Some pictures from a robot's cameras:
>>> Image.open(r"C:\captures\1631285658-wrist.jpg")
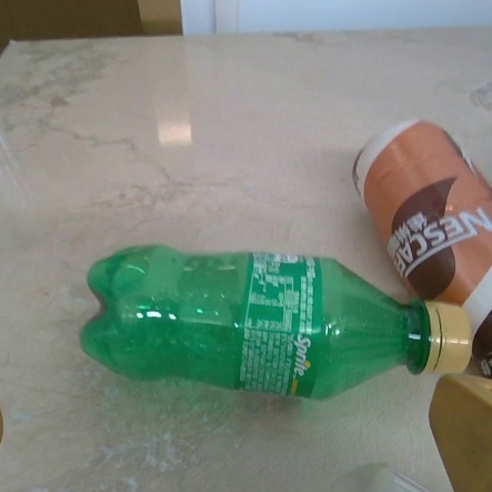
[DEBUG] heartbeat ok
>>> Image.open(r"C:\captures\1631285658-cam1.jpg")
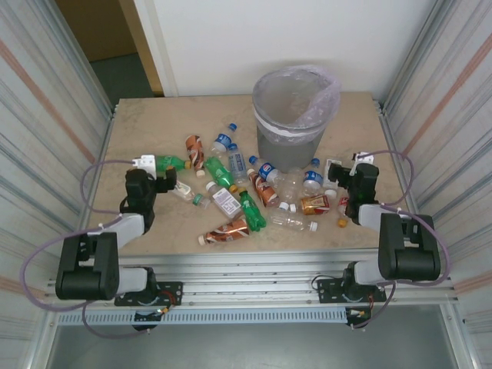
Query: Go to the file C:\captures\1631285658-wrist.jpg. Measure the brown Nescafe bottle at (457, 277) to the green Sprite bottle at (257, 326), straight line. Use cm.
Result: about 9.9 cm
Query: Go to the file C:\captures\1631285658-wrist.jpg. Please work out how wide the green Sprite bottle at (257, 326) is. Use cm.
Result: about 5.6 cm
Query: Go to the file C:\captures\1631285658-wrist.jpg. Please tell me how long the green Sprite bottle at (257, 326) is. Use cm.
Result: about 15.1 cm
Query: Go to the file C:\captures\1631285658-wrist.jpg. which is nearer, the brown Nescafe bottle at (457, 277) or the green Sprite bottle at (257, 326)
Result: the green Sprite bottle
